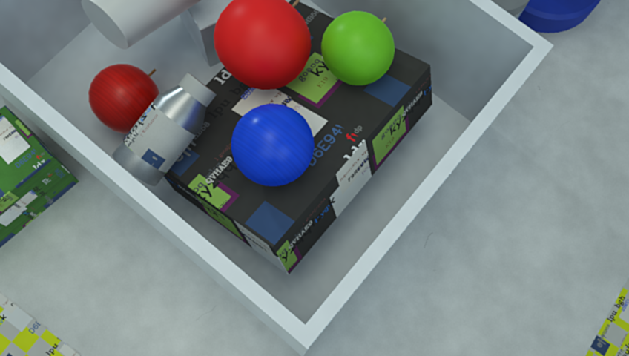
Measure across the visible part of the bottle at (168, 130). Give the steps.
Physical size ≈ 4.3 cm
Edge pixels: (145, 112), (187, 145)
Apparent size = √((187 − 145)² + (145 − 112)²) = 53 px
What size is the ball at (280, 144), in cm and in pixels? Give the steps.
Physical size ≈ 6.3 cm
Edge pixels: (231, 144), (313, 144)
Apparent size = 313 − 231 = 82 px
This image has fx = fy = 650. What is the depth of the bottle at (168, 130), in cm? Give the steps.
Depth = focal length × physical size / apparent size = 650 × 4.3 / 53 = 52.7 cm
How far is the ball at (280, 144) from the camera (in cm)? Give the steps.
Depth = focal length × physical size / apparent size = 650 × 6.3 / 82 = 49.9 cm
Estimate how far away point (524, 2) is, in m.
0.59
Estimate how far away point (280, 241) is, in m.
0.51
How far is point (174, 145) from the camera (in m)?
0.54
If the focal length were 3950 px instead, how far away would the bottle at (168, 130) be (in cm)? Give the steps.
Depth = focal length × physical size / apparent size = 3950 × 4.3 / 53 = 320.5 cm
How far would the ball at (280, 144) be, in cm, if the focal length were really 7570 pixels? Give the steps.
Depth = focal length × physical size / apparent size = 7570 × 6.3 / 82 = 581.6 cm
